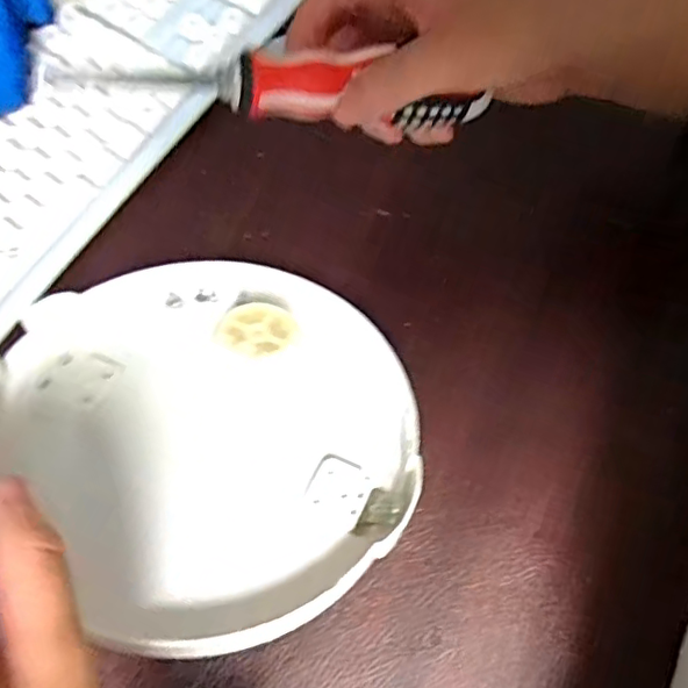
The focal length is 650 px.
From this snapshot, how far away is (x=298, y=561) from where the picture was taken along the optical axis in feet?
0.978

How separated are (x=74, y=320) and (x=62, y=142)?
0.434 ft

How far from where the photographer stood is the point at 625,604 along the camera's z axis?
328 mm

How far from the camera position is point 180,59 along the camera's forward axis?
0.438 meters

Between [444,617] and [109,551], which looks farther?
[444,617]

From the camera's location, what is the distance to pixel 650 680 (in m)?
0.317

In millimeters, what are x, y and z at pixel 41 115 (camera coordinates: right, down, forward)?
(-199, -150, 429)

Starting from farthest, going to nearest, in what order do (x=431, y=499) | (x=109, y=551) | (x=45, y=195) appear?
(x=45, y=195), (x=431, y=499), (x=109, y=551)

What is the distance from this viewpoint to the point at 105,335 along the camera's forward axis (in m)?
0.364

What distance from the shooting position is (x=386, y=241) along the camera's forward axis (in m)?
0.424

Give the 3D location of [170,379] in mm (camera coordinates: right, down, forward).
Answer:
(-96, 20, 361)

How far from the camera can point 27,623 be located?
16.3 centimetres

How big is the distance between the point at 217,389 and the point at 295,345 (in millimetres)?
50

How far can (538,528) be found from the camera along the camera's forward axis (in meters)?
0.342

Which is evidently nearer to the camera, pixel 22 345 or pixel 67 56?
pixel 22 345

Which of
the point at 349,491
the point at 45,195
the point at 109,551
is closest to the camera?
the point at 109,551

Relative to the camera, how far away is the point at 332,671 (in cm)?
32.4

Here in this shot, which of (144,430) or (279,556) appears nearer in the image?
(279,556)

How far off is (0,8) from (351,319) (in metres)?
0.294

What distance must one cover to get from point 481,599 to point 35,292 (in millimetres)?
307

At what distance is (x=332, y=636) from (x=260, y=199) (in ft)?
0.853

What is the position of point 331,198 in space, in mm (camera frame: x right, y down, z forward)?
(-8, -92, 413)

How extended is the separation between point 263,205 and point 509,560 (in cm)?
25.7
